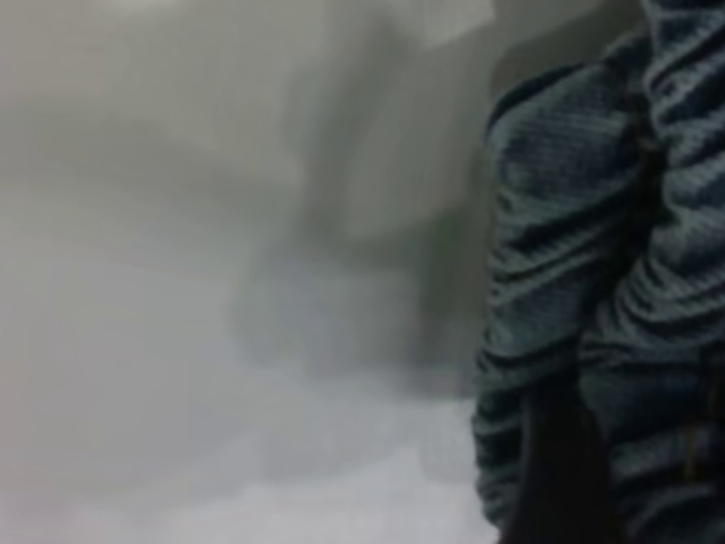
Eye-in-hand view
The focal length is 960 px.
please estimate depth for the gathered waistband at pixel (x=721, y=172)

Approx. 116 mm.

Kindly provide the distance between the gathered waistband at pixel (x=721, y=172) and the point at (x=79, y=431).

Approx. 92 mm.

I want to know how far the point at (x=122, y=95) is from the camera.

Approx. 123 mm.

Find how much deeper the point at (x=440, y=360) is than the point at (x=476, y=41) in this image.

Approx. 20 mm.

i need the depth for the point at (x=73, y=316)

Approx. 131 mm.

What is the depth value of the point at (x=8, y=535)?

Approx. 142 mm.

